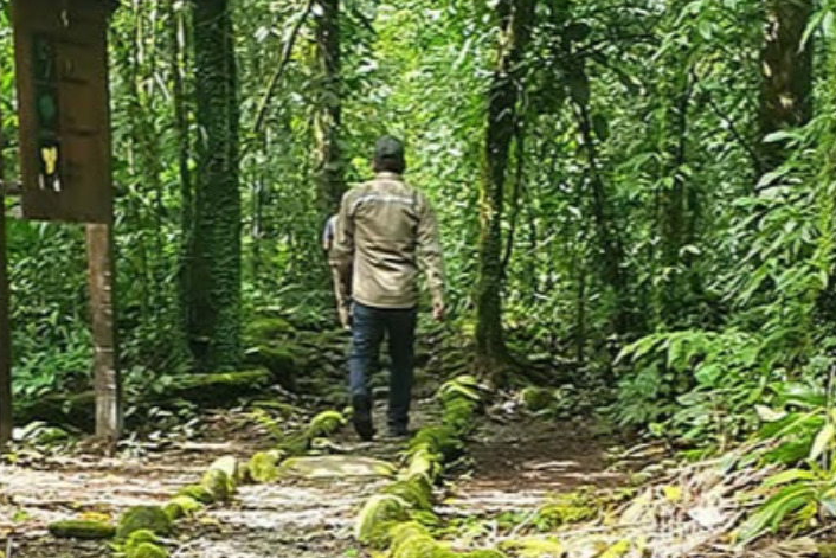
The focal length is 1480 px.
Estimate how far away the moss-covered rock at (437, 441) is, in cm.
780.1
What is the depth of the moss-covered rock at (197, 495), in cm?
632.8
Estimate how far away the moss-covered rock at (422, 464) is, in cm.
708.6
